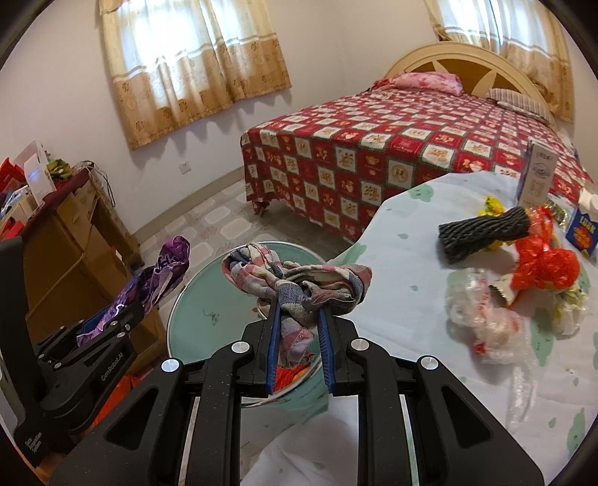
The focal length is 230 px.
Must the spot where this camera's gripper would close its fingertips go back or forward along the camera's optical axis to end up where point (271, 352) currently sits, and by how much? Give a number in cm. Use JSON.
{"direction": "back", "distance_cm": 5.1}

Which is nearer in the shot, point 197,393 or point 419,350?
point 197,393

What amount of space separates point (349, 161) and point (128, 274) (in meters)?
1.042

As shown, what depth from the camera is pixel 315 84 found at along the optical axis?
2107 millimetres

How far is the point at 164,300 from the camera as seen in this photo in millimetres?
1112

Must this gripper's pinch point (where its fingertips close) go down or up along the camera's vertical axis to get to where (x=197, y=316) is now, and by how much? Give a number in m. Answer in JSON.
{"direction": "down", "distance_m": 0.068}

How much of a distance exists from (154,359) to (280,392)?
38.47 inches

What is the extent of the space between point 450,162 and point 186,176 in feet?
6.085

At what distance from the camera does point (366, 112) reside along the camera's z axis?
2.908 feet

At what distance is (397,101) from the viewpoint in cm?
109.6

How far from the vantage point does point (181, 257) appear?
0.190m

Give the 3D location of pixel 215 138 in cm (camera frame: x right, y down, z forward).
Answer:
(-68.6, -91.5, 173.7)

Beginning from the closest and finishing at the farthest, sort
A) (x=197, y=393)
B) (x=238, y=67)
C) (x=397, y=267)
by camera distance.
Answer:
(x=197, y=393) < (x=397, y=267) < (x=238, y=67)

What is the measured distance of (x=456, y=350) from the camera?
15.4 cm

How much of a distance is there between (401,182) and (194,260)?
3.939ft

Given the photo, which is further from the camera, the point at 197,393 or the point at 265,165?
the point at 265,165

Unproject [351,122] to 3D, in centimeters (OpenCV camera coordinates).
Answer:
(20.5, -45.4, 74.8)

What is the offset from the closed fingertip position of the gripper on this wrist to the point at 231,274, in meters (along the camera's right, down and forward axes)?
(-0.044, -0.017, 0.022)

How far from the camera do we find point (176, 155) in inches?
62.21

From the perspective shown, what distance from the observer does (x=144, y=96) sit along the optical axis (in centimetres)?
113.2

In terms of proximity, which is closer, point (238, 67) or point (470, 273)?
point (470, 273)

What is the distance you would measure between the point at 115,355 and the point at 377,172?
0.692 m

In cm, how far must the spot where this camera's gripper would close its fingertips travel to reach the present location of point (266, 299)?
2.0

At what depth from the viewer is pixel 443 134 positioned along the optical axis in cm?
51.2

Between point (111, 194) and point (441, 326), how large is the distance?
1870 mm

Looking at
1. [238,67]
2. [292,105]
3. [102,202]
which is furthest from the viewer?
[292,105]

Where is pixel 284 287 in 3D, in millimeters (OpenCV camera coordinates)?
(-6, 22, 118)
